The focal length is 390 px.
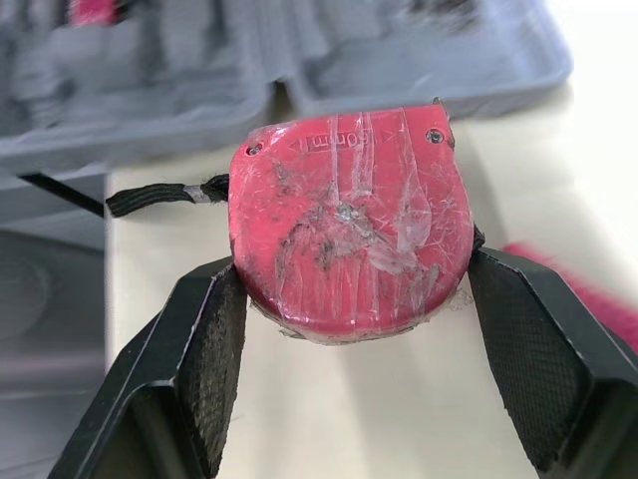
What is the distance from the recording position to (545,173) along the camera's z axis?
0.154 m

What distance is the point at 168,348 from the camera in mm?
61

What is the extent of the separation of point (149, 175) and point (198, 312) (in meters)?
0.098

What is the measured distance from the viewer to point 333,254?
0.086 metres

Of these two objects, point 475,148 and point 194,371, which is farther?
point 475,148

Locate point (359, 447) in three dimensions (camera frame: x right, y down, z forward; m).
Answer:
(0.012, 0.063, 0.118)

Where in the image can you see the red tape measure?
[348, 220]

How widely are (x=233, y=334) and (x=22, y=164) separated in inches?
4.42

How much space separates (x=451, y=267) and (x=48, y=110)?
157 mm

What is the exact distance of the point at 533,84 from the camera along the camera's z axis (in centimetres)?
15.5

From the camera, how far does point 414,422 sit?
0.120m

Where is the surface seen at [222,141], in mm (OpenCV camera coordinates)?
(-37, -37, 149)

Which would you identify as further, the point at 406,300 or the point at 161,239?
the point at 161,239

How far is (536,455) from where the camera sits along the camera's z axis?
2.67 inches

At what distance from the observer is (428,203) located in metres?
0.090

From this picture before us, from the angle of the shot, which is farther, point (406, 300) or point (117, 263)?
point (117, 263)

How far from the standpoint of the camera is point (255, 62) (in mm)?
159

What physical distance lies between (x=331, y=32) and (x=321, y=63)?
0.018 m
